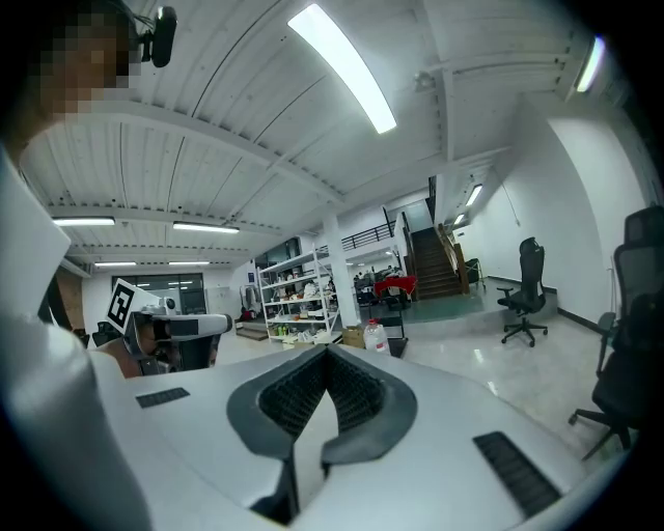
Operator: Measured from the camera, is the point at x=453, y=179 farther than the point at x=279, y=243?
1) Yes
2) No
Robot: 2)
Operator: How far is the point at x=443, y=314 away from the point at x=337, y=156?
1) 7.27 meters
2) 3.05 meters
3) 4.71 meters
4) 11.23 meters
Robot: 2)
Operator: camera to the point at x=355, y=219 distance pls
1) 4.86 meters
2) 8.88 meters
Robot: 2)
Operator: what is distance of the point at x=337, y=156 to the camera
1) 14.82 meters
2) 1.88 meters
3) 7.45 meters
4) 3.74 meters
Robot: 2)
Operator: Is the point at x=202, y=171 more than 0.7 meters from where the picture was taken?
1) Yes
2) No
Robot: 1)
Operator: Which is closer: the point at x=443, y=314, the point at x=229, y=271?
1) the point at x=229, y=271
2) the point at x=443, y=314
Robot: 2)
